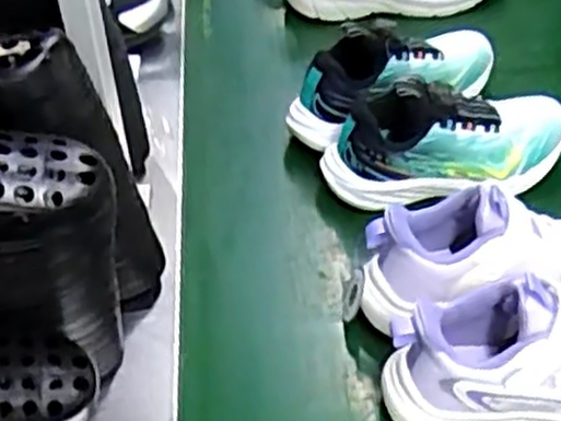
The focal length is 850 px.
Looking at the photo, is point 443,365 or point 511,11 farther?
point 511,11

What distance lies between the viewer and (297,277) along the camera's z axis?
2.427ft

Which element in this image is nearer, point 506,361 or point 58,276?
point 58,276

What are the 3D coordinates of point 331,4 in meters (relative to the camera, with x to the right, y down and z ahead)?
(0.061, -0.245, 1.008)

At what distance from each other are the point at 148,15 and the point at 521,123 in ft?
1.385

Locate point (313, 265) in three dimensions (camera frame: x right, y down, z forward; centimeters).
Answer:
(2.9, 4.8, 74.3)

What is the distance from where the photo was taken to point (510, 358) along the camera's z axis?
57.3 cm

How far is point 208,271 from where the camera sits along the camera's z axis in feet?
2.650

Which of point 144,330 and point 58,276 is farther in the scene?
point 144,330

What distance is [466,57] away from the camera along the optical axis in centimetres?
85.6

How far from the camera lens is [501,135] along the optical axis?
2.560ft

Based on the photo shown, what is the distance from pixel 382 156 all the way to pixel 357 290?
129mm

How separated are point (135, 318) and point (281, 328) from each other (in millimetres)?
121

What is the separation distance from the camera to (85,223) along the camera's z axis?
18.95 inches

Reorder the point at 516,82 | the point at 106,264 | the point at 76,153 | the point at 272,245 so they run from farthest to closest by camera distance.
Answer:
the point at 516,82 > the point at 272,245 > the point at 106,264 > the point at 76,153

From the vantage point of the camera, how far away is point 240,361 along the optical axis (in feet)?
2.263

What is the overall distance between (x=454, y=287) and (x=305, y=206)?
19.7 cm

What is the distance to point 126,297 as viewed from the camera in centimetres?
66.7

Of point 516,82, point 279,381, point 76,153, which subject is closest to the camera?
point 76,153

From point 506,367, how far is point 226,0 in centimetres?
79.8

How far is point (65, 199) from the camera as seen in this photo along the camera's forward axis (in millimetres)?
466

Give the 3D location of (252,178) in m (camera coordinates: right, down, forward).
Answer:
(-0.030, -0.033, 0.884)

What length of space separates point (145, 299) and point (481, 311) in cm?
27.0
